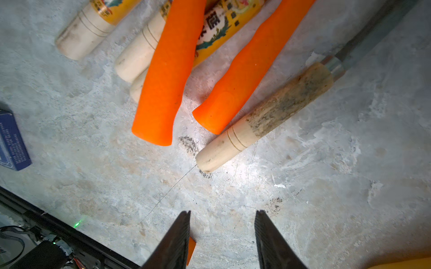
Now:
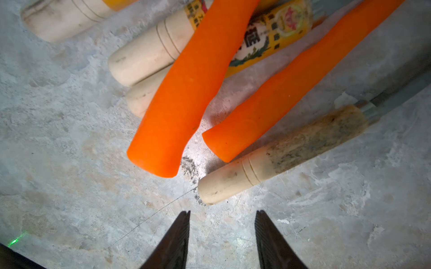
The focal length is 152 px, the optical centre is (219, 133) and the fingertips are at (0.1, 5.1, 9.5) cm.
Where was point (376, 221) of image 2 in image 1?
[373, 176]
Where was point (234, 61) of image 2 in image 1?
[203, 43]
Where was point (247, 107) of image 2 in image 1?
[223, 81]
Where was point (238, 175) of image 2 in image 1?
[225, 143]
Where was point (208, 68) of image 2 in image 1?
[177, 52]
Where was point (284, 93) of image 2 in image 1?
[251, 63]
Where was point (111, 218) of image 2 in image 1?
[138, 196]
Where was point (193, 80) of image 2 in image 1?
[167, 64]
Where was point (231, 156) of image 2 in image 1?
[218, 127]
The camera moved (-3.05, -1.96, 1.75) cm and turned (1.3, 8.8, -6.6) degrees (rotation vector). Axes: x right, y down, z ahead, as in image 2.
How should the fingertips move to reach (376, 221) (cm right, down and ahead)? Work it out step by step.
In image 1: (373, 176)
Lens distortion: small
Without the rotation = (373, 176) rotated by (-1.3, -8.8, 6.6) degrees = (328, 188)
Disparity in x = 328 - 376 = -48 px
Pixels from centre = 328 - 219 = 109 px
Depth = (focal length × move right - pixels from centre × move ahead) / disparity = (152 × (-3.05) - 109 × 1.75) / (-48) = (-463.6 - 190.75) / (-48) = -654.35 / (-48) = 13.6 cm
Right of the camera ≈ 14.2 cm
Down from the camera ≈ 7.4 cm
From the fingertips = (right, down, depth) - fingertips = (14.2, 7.4, 13.6) - (0.1, 5.1, 9.5) = (14.1, 2.3, 4.1) cm
If I closed now, would that point be between the fingertips? no
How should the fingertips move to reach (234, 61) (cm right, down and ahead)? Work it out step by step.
In image 1: (203, 43)
Lens distortion: small
Without the rotation = (203, 43) rotated by (-1.3, -8.8, 6.6) degrees = (190, 43)
Disparity in x = 190 - 234 = -44 px
Pixels from centre = 190 - 219 = -29 px
Depth = (focal length × move right - pixels from centre × move ahead) / disparity = (152 × (-3.05) - (-29) × 1.75) / (-44) = (-463.6 - (-50.75)) / (-44) = -412.85 / (-44) = 9.4 cm
Right of the camera ≈ 0.9 cm
Down from the camera ≈ -4.2 cm
From the fingertips = (right, down, depth) - fingertips = (0.9, -4.2, 9.4) - (0.1, 5.1, 9.5) = (0.8, -9.3, -0.1) cm
If I closed now, would that point be between the fingertips? no
